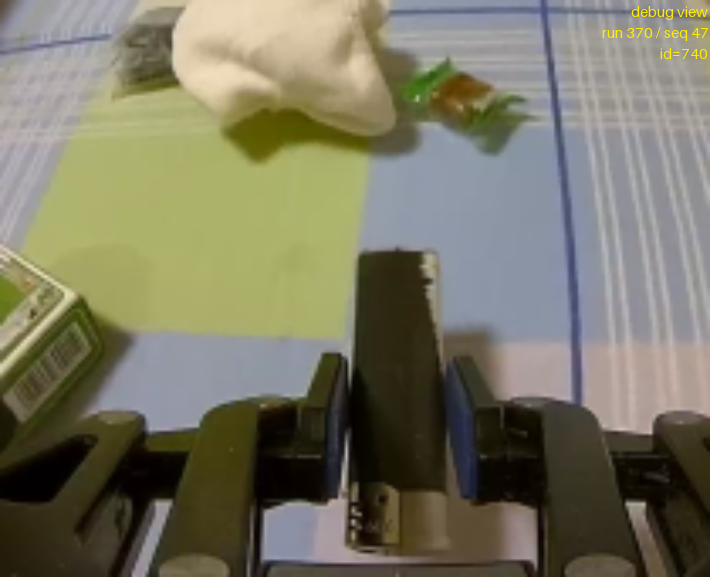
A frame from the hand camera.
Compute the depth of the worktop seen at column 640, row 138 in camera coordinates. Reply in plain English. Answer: Close to 0.259 meters.
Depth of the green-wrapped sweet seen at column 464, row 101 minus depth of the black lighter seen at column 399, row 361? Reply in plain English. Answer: Roughly 0.115 meters.
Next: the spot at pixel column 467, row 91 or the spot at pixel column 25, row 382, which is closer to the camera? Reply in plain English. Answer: Going with the spot at pixel column 25, row 382.
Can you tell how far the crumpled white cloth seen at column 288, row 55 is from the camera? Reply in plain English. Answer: I'd say 0.249 meters.
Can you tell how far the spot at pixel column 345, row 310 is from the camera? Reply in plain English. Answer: Roughly 0.240 meters from the viewpoint.
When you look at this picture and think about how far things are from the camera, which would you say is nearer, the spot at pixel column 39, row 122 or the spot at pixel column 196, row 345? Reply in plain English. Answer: The spot at pixel column 196, row 345 is closer to the camera.
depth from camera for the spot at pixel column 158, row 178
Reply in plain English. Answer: It's about 0.287 meters away.
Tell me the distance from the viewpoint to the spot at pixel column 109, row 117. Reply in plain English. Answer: About 0.313 meters.
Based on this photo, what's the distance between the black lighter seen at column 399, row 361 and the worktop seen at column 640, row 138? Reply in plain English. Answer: I get 0.170 meters.
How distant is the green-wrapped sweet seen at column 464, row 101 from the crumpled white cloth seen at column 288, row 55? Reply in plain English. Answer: That's roughly 0.071 meters.
